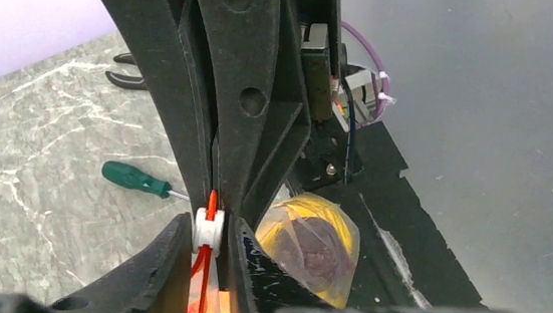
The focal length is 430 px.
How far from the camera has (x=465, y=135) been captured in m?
0.494

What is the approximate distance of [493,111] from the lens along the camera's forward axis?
1.660ft

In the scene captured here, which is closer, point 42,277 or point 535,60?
point 42,277

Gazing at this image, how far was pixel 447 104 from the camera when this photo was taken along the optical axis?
516 mm

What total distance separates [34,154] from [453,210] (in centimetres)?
50.8

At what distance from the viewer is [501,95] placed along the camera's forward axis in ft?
1.693

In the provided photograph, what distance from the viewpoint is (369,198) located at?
1.537 ft

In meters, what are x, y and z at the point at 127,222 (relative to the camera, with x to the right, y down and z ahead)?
(-0.172, 0.076, 0.483)

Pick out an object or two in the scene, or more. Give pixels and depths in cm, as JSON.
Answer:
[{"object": "green-handled screwdriver", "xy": [134, 180], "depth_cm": 48.9}]

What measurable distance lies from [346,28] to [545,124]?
0.251m

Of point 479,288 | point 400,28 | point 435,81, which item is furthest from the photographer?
point 400,28

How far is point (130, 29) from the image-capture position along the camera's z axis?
0.409 feet

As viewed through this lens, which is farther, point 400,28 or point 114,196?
point 400,28

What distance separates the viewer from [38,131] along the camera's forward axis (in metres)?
0.560

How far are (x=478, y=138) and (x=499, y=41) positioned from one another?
143mm

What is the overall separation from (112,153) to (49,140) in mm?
100

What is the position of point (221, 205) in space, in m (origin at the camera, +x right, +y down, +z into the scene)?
(-0.020, 0.017, 0.151)

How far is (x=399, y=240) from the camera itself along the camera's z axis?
0.444 m
